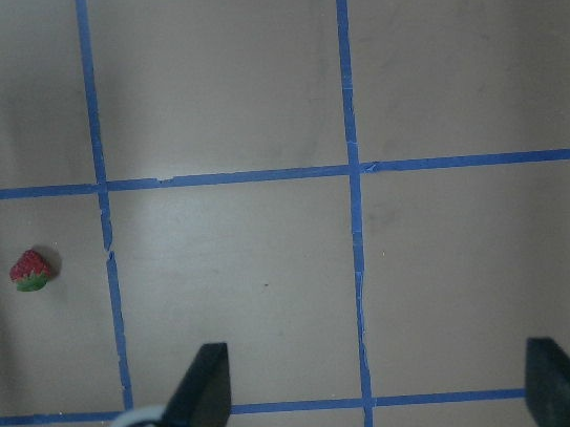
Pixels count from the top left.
1. I want to know how far the strawberry is from the camera.
Roughly 45.5 centimetres
2. what's the side-to-side gap from the fingers to the strawberry
Left: 30.1 centimetres
